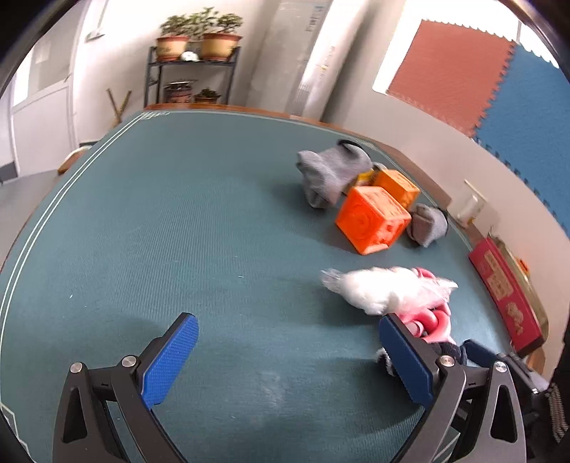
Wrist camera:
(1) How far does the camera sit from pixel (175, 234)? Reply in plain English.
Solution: In camera coordinates, pixel (175, 234) has a depth of 17.5 centimetres.
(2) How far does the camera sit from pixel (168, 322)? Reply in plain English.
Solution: In camera coordinates, pixel (168, 322) has a depth of 12.5 centimetres.
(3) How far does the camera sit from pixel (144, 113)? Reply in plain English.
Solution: In camera coordinates, pixel (144, 113) has a depth of 39.8 centimetres.
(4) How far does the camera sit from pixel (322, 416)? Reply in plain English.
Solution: In camera coordinates, pixel (322, 416) has a depth of 10.8 centimetres.
